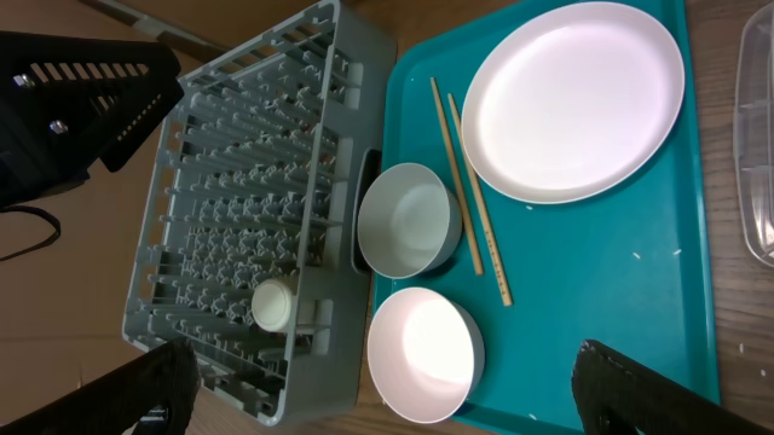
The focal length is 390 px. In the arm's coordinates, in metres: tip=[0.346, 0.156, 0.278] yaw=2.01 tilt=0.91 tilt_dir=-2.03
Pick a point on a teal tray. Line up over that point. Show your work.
Teal tray: pixel (593, 294)
Going straight down, the gripper lands at: (605, 326)
Error right in the picture ≈ -0.006 m
Error up in the picture ≈ 0.026 m
Picture right, in the arm's axes = (cos(yaw), sin(yaw)) = (cos(2.01), sin(2.01)) = (-0.425, 0.905)
Picture up, in the arm's axes = (-sin(yaw), cos(yaw)) = (-0.905, -0.425)
Move = error right × picture right + error up × picture up = -0.006 × (-0.425, 0.905) + 0.026 × (-0.905, -0.425) = (-0.021, -0.016) m
Goal = tip + move = (0.346, 0.156) + (-0.021, -0.016) = (0.325, 0.140) m
Distance to move = √((-0.021)² + (-0.016)²) = 0.026 m
Lined up already (within 0.02 m)? 0.026 ≥ 0.02, so no
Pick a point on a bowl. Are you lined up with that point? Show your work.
Bowl: pixel (426, 343)
Going straight down, the gripper lands at: (605, 326)
Error right in the picture ≈ -0.169 m
Error up in the picture ≈ -0.022 m
Picture right, in the arm's axes = (cos(yaw), sin(yaw)) = (cos(2.01), sin(2.01)) = (-0.425, 0.905)
Picture up, in the arm's axes = (-sin(yaw), cos(yaw)) = (-0.905, -0.425)
Move = error right × picture right + error up × picture up = -0.169 × (-0.425, 0.905) + (-0.022) × (-0.905, -0.425) = (0.092, -0.144) m
Goal = tip + move = (0.346, 0.156) + (0.092, -0.144) = (0.438, 0.012) m
Distance to move = √(0.092² + (-0.144)²) = 0.171 m
Lined up (within 0.02 m)? 0.171 ≥ 0.02, so no
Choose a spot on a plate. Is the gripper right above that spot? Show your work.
Plate: pixel (573, 100)
Going straight down, the gripper lands at: (605, 326)
Error right in the picture ≈ -0.004 m
Error up in the picture ≈ 0.199 m
Picture right, in the arm's axes = (cos(yaw), sin(yaw)) = (cos(2.01), sin(2.01)) = (-0.425, 0.905)
Picture up, in the arm's axes = (-sin(yaw), cos(yaw)) = (-0.905, -0.425)
Move = error right × picture right + error up × picture up = -0.004 × (-0.425, 0.905) + 0.199 × (-0.905, -0.425) = (-0.178, -0.088) m
Goal = tip + move = (0.346, 0.156) + (-0.178, -0.088) = (0.168, 0.068) m
Distance to move = √((-0.178)² + (-0.088)²) = 0.199 m
Lined up (within 0.02 m)? 0.199 ≥ 0.02, so no
